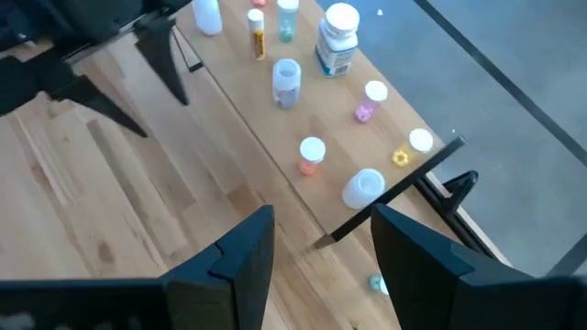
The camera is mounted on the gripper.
Query: Could you tell me the width of the white cap @ <420, 137> (inches)?
Result: roughly 1.0 inches
Query: What's the camera's distance to the white cap @ <420, 137> (inches)?
Result: About 12.8 inches.
